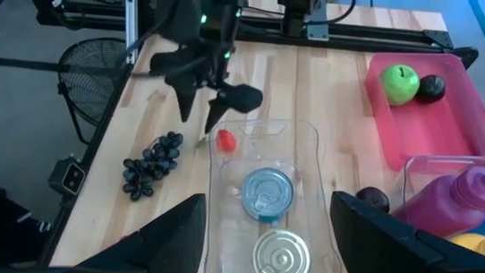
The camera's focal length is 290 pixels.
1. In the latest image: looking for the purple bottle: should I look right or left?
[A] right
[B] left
A
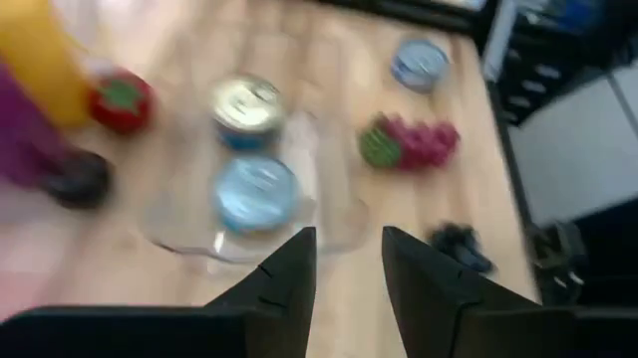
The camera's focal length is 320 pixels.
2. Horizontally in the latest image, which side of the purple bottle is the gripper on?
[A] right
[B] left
A
